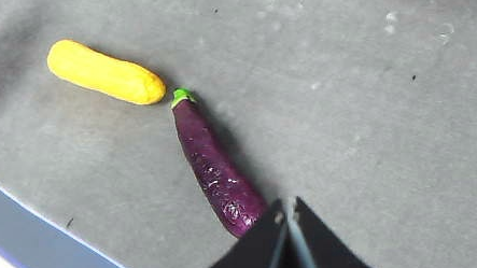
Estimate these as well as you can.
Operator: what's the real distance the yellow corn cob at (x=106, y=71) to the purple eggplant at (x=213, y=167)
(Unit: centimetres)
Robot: 15.6 cm
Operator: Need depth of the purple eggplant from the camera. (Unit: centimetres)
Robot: 38.7 cm
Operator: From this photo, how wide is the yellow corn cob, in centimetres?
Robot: 3.5 cm
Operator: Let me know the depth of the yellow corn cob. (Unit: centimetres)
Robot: 45.8 cm
